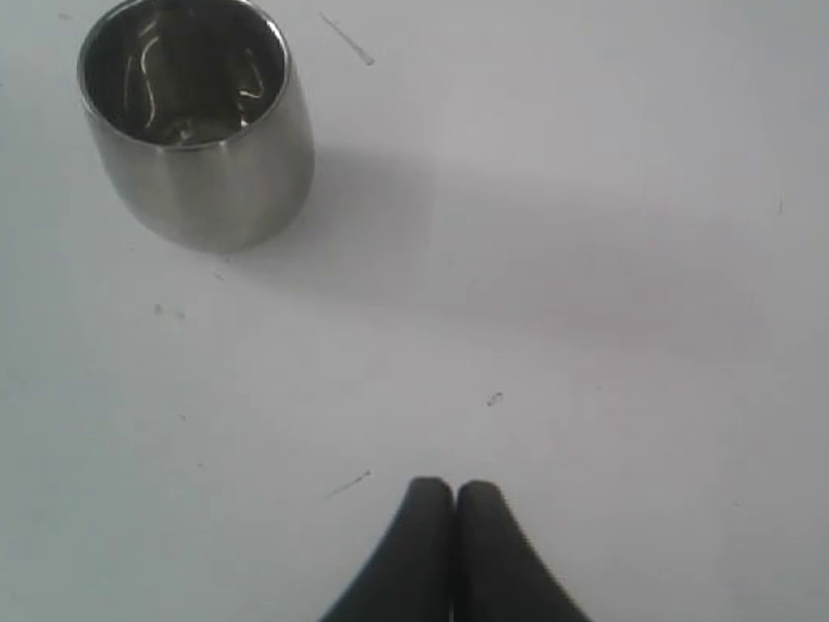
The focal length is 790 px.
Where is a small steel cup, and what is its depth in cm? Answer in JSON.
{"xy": [195, 107], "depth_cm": 34.0}
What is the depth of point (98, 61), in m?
0.282
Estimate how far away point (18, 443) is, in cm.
30.0
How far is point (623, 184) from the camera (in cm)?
37.3
